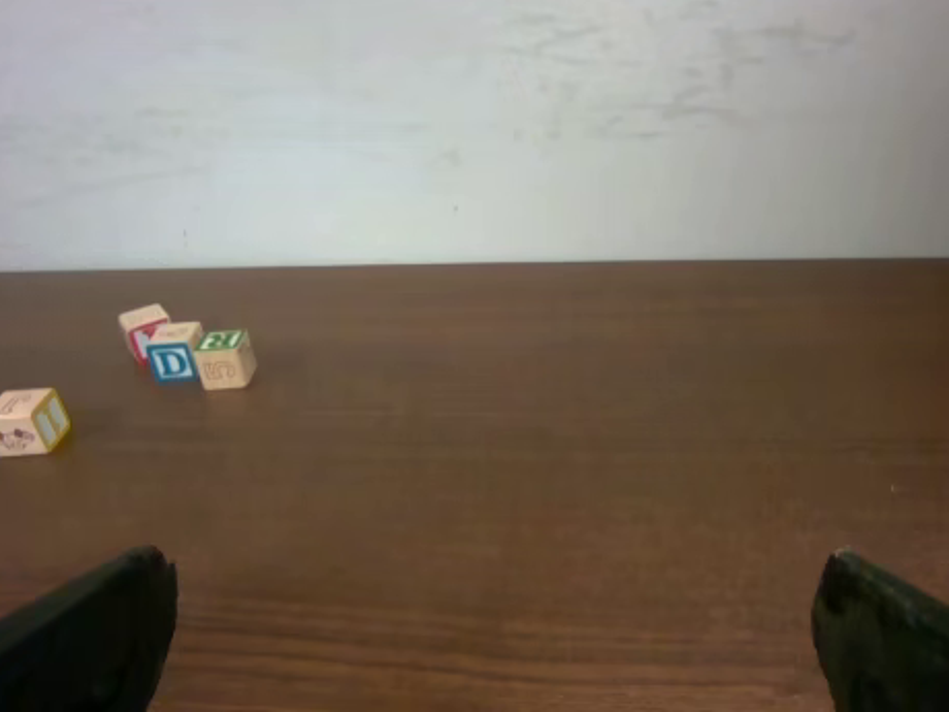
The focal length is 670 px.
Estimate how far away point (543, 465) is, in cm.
37.2
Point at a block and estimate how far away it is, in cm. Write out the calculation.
Location: (23, 422)
Edge pixels: (23, 391), (28, 455)
Size in the image = √((28 - 23)² + (455 - 391)²) = 64 px
Physical size ≈ 3.9 cm
Depth = focal length × physical size / size in the image = 670 × 3.9 / 64 = 40.8 cm
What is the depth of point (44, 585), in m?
0.314
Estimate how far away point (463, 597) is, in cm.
29.7
